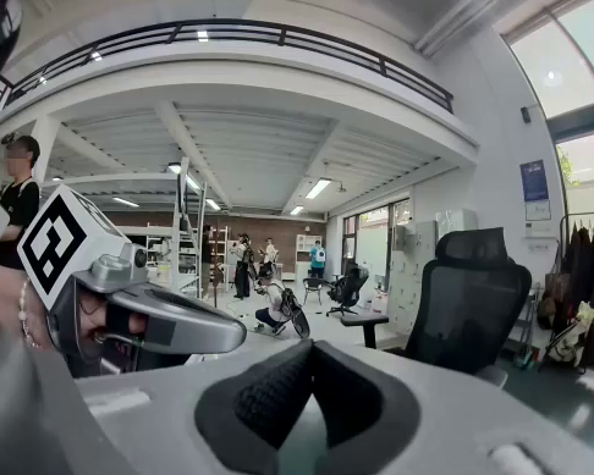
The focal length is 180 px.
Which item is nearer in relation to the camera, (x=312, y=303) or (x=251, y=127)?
(x=251, y=127)

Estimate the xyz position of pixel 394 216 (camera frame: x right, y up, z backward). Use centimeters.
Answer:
(224.1, 50.2, -396.6)

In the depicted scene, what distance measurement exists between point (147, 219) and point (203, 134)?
3.804 metres

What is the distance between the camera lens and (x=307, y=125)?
2197mm

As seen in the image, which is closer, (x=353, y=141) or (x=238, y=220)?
(x=353, y=141)

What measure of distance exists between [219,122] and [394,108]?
6.912 ft

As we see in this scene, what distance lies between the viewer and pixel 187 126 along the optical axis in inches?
85.73

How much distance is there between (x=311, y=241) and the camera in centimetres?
531.4

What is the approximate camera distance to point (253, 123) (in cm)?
221.6

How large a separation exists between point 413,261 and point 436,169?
157.1cm

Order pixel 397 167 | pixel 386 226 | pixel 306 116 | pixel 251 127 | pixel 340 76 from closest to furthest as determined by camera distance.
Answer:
pixel 340 76 → pixel 306 116 → pixel 251 127 → pixel 397 167 → pixel 386 226

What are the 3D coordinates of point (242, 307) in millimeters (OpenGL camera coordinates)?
(-1173, -1473, -3740)

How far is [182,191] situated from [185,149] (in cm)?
164.2

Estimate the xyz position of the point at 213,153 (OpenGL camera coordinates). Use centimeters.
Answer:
(-146.4, 147.3, -298.5)

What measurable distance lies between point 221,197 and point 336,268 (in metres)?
3.649

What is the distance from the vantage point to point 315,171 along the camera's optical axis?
344.2 centimetres

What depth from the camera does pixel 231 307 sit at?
145.36 inches

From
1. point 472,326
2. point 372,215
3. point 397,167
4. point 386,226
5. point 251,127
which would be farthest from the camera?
point 372,215

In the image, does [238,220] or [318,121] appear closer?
[318,121]

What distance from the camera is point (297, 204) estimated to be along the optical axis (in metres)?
5.030

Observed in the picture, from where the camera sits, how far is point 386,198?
3950mm

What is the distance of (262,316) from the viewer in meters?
2.925

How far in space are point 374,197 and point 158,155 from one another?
15.174ft
